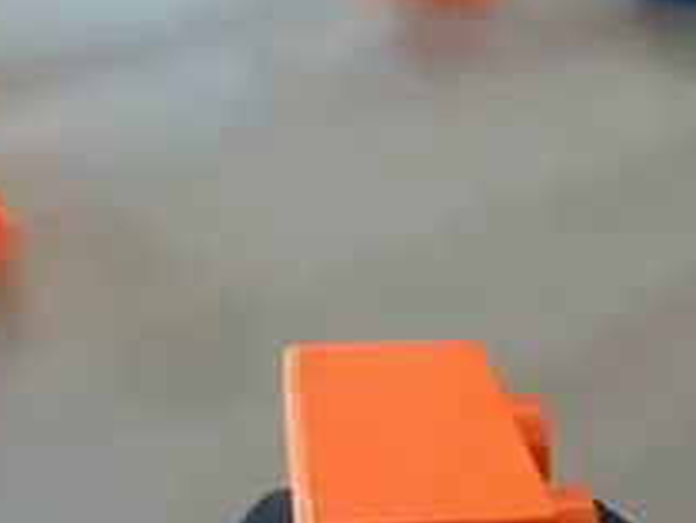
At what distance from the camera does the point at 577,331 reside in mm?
329

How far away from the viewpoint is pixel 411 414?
0.333ft

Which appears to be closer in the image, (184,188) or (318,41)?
(184,188)

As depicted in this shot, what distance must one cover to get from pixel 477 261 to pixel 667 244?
6.4 centimetres

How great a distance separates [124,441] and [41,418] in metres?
0.024

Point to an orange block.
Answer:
(411,504)

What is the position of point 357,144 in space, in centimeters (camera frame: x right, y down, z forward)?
(0.3, -3.7, 35.2)

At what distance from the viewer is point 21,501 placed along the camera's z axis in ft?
0.917

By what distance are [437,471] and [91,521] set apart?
0.209 metres

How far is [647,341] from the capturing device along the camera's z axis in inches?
13.04

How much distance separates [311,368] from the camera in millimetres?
111

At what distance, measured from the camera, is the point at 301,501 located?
8.8cm

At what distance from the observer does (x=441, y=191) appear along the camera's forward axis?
13.68 inches

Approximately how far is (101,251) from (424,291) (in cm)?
9.7

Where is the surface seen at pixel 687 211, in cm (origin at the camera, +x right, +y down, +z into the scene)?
(11.1, -1.6, 35.8)

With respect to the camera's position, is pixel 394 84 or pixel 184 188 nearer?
pixel 184 188

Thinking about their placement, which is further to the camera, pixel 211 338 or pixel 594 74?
pixel 594 74

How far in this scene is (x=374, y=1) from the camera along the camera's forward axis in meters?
0.382
